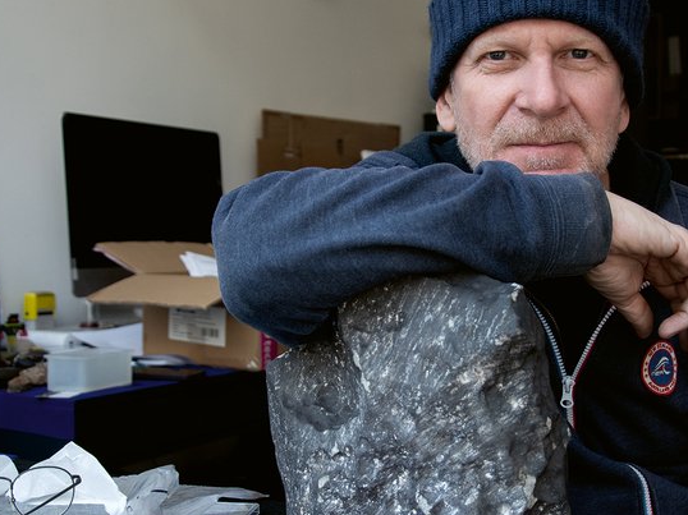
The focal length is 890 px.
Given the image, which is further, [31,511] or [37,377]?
[37,377]

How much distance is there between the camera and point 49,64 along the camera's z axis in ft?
8.32

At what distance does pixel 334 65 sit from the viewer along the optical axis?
363cm

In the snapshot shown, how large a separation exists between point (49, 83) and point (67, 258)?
0.50 metres

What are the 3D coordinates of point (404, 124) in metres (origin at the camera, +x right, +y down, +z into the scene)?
(0.28, -0.61, 4.06)

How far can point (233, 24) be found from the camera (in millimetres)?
3173

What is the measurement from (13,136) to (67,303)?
50 centimetres

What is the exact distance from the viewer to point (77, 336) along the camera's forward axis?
2164mm

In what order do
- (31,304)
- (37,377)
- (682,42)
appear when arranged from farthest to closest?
(682,42) > (31,304) > (37,377)

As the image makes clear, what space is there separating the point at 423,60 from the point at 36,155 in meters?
2.15

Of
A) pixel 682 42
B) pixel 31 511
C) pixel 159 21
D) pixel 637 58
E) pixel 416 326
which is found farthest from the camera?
pixel 682 42

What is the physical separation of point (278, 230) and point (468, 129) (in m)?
0.37

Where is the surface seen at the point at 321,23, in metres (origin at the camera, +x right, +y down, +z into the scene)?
(-0.09, -0.93, 3.57)

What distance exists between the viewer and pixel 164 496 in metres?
0.93

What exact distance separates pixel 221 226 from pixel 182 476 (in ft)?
4.07

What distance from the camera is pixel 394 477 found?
2.43 feet

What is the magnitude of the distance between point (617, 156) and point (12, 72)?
6.07ft

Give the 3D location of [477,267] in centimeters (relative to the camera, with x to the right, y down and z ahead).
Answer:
(11, 1, 73)

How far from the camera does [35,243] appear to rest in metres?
2.51

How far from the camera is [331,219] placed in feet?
2.47

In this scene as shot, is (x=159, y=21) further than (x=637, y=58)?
Yes

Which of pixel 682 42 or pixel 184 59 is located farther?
pixel 682 42

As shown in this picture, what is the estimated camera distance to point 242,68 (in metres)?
3.22
